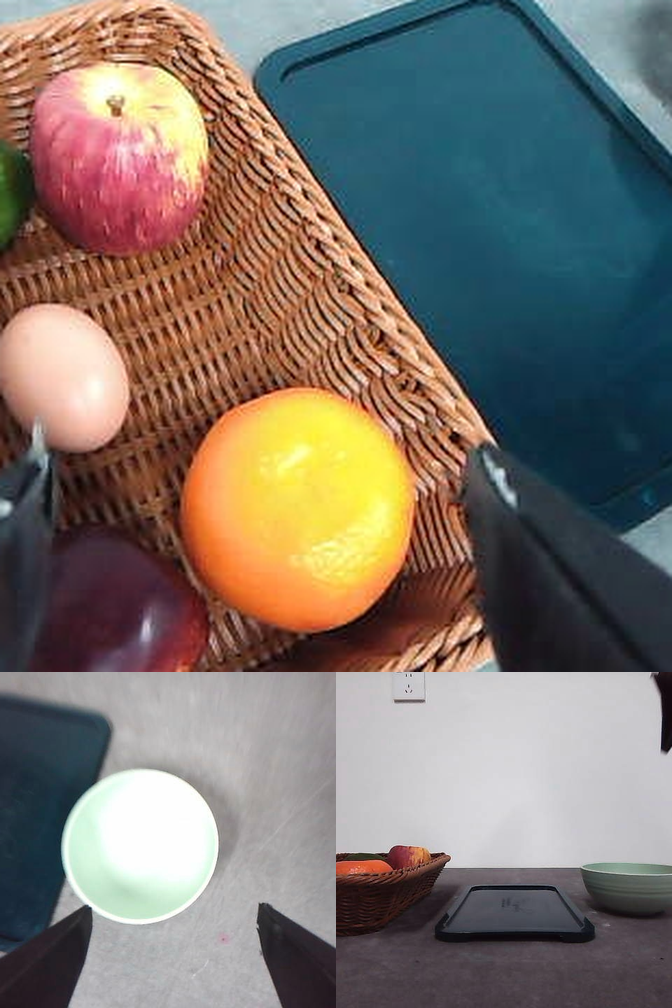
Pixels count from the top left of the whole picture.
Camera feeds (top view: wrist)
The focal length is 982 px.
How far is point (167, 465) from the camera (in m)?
0.371
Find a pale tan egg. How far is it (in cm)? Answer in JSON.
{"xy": [65, 377], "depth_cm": 34.5}
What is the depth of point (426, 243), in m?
0.443
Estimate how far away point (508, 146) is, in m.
0.479
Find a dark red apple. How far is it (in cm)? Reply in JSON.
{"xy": [118, 645], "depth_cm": 28.1}
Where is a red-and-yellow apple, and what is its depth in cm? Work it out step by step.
Position in the image: (118, 154)
Edges: (118, 64), (118, 255)
Size in pixels = 255 - 64 = 191 px
Actual size ≈ 7.6 cm
Depth = focal length * actual size / size in pixels = 982 * 7.6 / 191 = 39.1 cm
